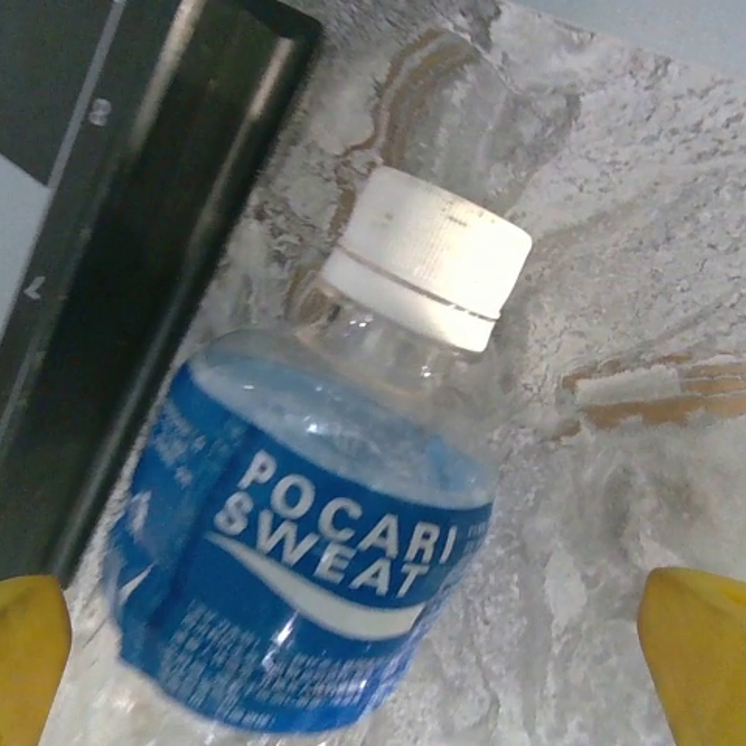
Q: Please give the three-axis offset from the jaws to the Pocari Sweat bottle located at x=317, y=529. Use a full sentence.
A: The TCP reaches the Pocari Sweat bottle after a tool-frame translation of 0.5 cm to the left, 1.5 cm up and 0.1 cm back.
